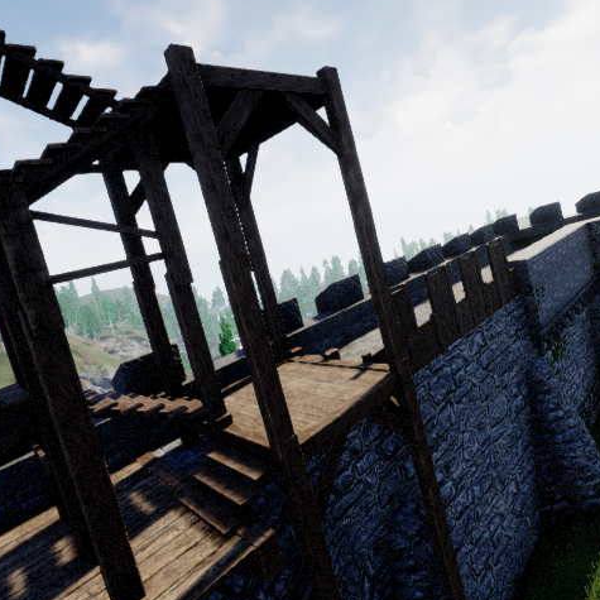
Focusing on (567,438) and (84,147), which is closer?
(84,147)

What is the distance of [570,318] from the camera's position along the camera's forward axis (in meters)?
17.4

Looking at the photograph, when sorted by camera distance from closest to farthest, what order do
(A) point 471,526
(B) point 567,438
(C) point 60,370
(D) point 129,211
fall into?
(C) point 60,370 → (D) point 129,211 → (A) point 471,526 → (B) point 567,438

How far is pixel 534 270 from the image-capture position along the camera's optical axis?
14347 millimetres

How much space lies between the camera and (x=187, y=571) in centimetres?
566

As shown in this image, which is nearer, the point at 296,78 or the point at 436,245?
the point at 296,78

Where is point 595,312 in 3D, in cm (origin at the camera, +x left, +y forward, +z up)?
(-1473, 1910, -60)

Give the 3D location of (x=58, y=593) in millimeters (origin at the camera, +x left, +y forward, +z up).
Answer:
(3140, 6009, -3815)

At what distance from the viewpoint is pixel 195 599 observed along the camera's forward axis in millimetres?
5078

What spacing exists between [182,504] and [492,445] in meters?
9.52

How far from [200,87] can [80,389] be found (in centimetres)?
420

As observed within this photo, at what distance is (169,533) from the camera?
6502 millimetres

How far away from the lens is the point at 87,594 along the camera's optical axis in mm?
5808

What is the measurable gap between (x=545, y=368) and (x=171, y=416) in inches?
515

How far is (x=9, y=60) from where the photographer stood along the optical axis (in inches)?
249

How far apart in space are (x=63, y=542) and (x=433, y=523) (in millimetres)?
6645

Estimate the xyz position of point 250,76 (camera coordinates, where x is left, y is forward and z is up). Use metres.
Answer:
(0.76, 6.14, 3.53)

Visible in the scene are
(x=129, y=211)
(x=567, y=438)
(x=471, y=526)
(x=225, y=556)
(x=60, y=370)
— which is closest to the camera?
(x=60, y=370)

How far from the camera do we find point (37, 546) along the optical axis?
7.27 metres

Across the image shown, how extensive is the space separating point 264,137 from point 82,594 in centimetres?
840

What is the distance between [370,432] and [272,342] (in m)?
4.04

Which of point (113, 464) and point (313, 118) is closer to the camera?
point (313, 118)

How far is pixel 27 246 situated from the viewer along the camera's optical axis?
470 cm
